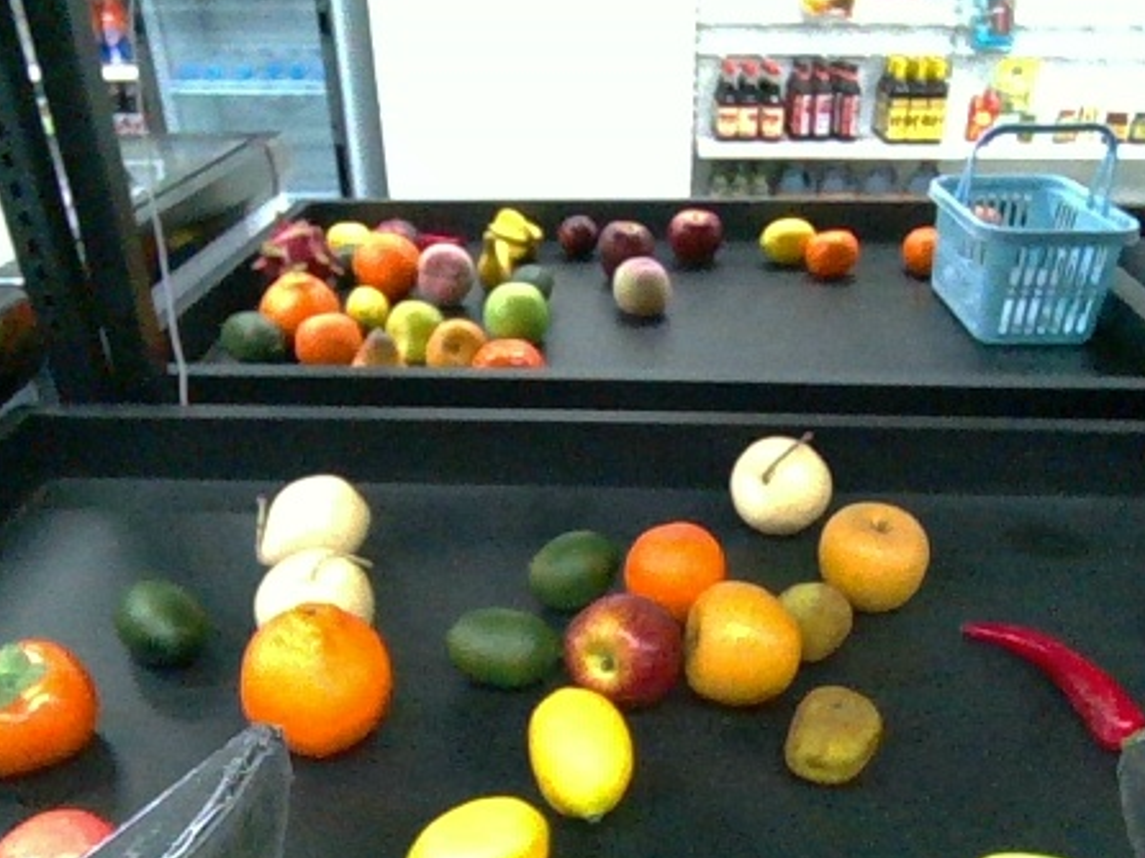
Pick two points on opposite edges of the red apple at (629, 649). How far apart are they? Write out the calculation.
Physical size ≈ 8.3 cm
Endpoints: (563, 649), (681, 649)
Size in the image = 681 - 563 = 118 px
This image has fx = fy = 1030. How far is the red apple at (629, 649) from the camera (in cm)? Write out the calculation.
Depth = focal length · physical size / size in the image = 1030 · 8.3 / 118 = 72.4 cm
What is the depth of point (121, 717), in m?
0.72
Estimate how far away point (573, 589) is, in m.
0.82
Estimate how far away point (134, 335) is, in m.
1.01
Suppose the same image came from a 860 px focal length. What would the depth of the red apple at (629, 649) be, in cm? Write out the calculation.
Depth = focal length · physical size / size in the image = 860 · 8.3 / 118 = 60.5 cm
